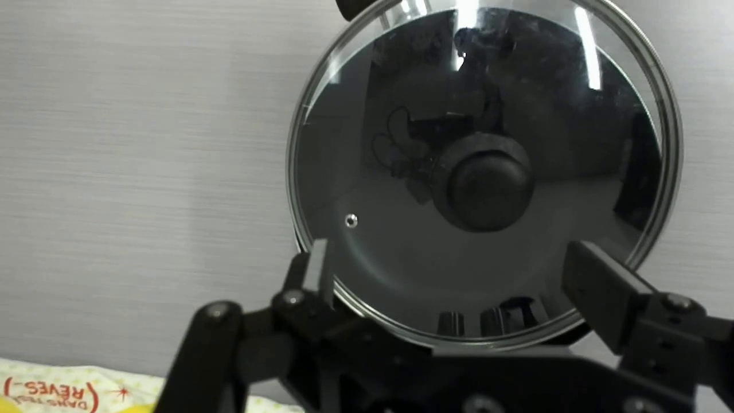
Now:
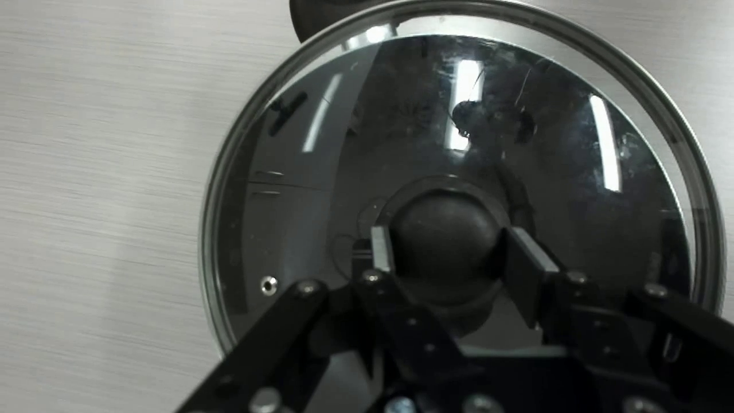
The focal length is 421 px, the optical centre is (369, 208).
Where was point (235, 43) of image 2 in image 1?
out of view
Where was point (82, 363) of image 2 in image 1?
[156, 293]
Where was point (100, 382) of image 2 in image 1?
[174, 306]
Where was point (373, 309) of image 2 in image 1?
on the gripper
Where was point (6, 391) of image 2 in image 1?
[98, 320]
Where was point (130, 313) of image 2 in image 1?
[187, 251]
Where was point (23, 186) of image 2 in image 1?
[63, 152]
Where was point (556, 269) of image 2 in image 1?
on the gripper
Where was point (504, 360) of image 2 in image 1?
on the gripper
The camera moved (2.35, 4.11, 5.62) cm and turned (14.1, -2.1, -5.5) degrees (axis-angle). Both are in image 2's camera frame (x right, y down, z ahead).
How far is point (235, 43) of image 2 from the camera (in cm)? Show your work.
Match in image 1: out of view, so can't triangulate
Estimated depth ≈ 37.4 cm
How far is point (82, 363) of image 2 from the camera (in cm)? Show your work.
Match in image 1: (156, 293)
Lens distortion: small
With the camera's turn undone = (156, 293) rotated by (-14.1, 2.1, 5.5) degrees = (147, 384)
Disparity in x = 147 − 82 = 65 px
Pixels from centre = 147 − 369 = -222 px
Depth = (focal length × move right − pixels from centre × move ahead) / disparity = (421 × 2.35 − (-222) × 5.62) / 65 = (989.35 − (-1247.64)) / 65 = 2236.99 / 65 = 34.4 cm
